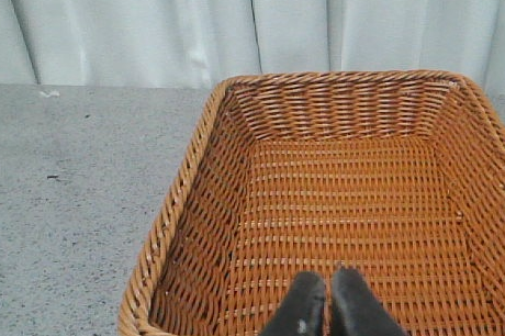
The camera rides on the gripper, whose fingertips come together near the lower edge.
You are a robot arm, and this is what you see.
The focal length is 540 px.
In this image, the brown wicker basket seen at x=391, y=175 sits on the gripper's right.
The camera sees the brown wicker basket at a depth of 47 cm.
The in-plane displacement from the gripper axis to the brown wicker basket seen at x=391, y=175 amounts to 6 cm right and 9 cm down.
